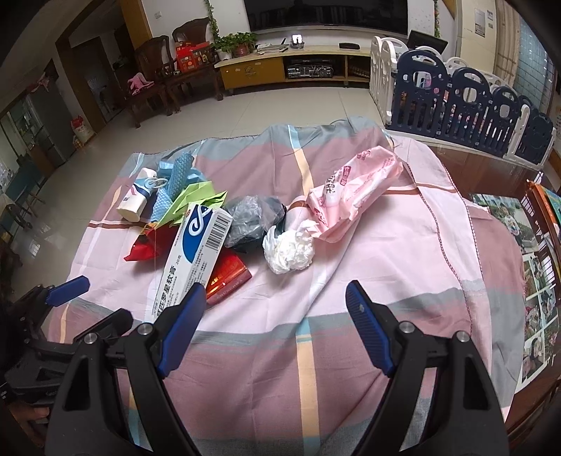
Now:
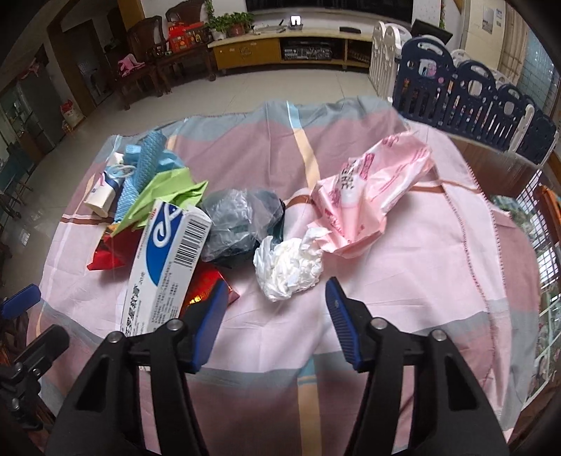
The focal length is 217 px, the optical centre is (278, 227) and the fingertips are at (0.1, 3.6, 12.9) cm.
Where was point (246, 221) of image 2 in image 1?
[257, 217]
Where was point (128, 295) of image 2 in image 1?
[164, 275]
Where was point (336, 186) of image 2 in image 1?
[323, 191]
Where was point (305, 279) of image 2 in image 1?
[301, 259]
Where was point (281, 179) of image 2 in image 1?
[283, 190]
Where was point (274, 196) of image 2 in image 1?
[277, 201]
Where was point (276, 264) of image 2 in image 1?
[278, 246]
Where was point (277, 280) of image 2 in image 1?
[279, 257]
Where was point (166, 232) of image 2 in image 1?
[199, 225]
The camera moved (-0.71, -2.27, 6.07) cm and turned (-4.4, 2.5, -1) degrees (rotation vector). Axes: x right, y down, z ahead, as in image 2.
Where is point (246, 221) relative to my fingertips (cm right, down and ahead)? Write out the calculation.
Match in image 1: (257, 217)
Lens distortion: small
With the camera's turn undone = (257, 217) rotated by (4.4, -2.5, 1) degrees = (248, 200)
Shift in y = 200 - 221 = -21 px
Pixels from centre = 200 - 227 = -27 px
Depth = (focal length × move down - pixels from centre × move ahead) / shift = (217 × (-2.27) - (-27) × 6.07) / (-21) = (-492.59 - (-163.89)) / (-21) = -328.7 / (-21) = 15.7 cm
Right of the camera = (x - centre x) × depth / focal length = (246 - 278) × 15.7 / 217 = -2.3 cm
Down from the camera = (y - centre y) × depth / focal length = (221 - 227) × 15.7 / 217 = -0.4 cm
From the fingertips = (right, down, depth) - fingertips = (-2.3, -0.4, 15.7) - (0.1, 3.6, 12.9) = (-2.4, -4.0, 2.8) cm
Would closing now pinch that exact spot? no
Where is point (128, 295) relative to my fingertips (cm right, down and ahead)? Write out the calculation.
Match in image 1: (164, 275)
Lens distortion: too large to triangulate
Depth by eye ≈ 13.8 cm
Right of the camera ≈ -12.1 cm
Down from the camera ≈ 5.5 cm
From the fingertips = (right, down, depth) - fingertips = (-12.1, 5.5, 13.8) - (0.1, 3.6, 12.9) = (-12.2, 1.9, 0.9) cm
Would closing now pinch that exact spot? no
